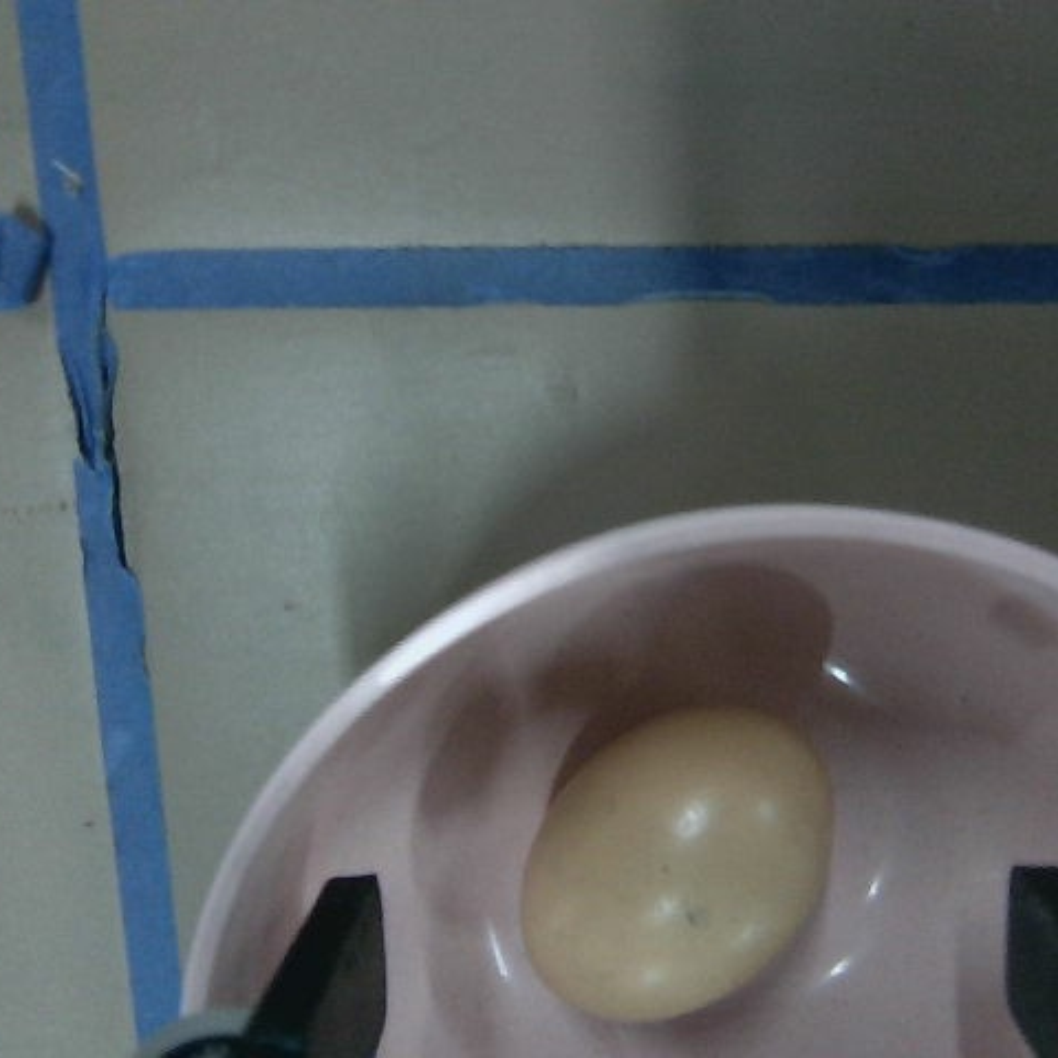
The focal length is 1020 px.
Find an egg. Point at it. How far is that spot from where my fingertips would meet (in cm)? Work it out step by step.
Where the fingertips would meet: pixel (687, 899), depth: about 16.0 cm
Egg: pixel (682, 849), depth: about 16.2 cm
Ahead = object depth - fingertip depth = 16.2 - 16.0 = 0.2 cm
Right of the fingertips: about -0.1 cm
Down from the fingertips: about -0.7 cm
Distance = sqrt(ahead^2 + right^2 + down^2) = sqrt(0.2^2 + (-0.1)^2 + (-0.7)^2) = 0.7 cm
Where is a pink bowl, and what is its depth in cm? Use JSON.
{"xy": [1006, 715], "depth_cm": 17.5}
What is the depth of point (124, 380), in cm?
17.7
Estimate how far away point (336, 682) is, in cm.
19.0
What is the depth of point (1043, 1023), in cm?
13.4
